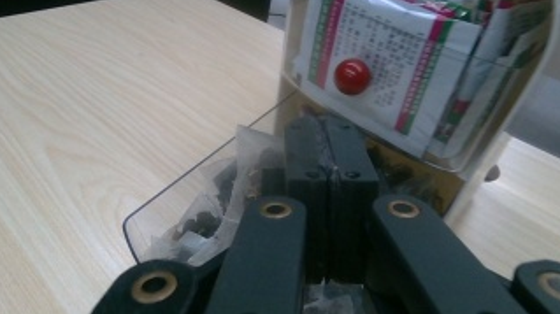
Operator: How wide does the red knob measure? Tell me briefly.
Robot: It's about 0.016 m across.
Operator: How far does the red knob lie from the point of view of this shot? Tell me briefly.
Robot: 0.176 m.
